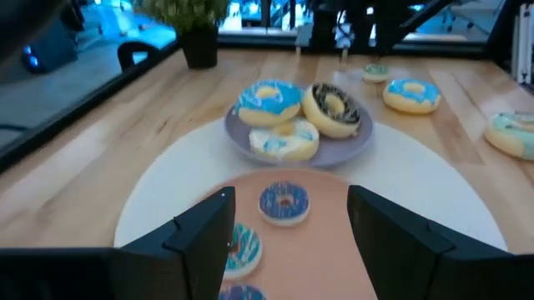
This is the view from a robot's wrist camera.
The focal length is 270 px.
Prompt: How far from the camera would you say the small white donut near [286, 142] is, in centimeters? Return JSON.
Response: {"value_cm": 30.7}

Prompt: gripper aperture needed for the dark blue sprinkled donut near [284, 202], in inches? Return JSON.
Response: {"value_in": 1.8}

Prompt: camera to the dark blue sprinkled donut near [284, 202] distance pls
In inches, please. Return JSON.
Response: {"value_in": 10.0}

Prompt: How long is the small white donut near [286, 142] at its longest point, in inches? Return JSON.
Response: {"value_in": 3.0}

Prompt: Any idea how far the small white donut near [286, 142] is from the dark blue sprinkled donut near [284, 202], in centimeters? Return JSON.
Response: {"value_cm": 8.0}

